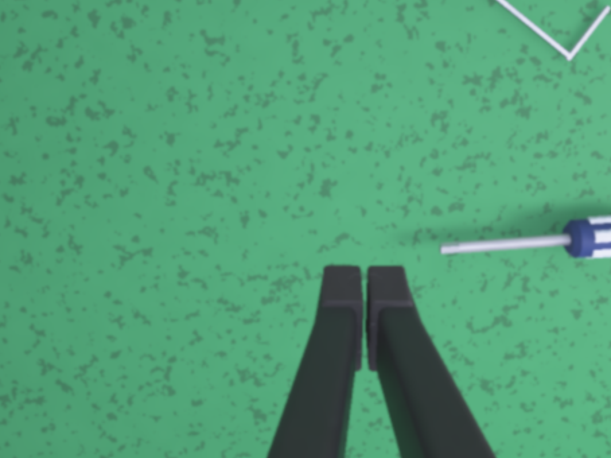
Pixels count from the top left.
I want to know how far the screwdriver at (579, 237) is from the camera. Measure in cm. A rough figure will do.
31 cm
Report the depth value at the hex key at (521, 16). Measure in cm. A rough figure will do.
30 cm
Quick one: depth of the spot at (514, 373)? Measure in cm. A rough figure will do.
36 cm
